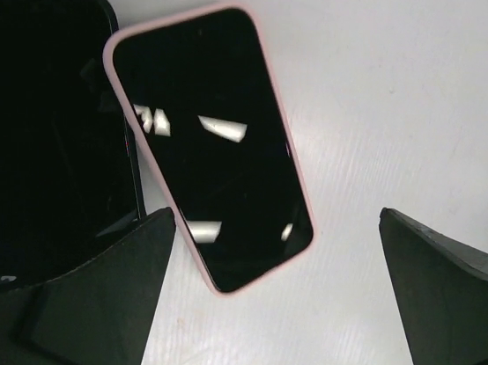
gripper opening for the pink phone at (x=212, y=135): 75 millimetres
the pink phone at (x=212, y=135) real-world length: 149 millimetres
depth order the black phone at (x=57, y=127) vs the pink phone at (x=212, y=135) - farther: The pink phone
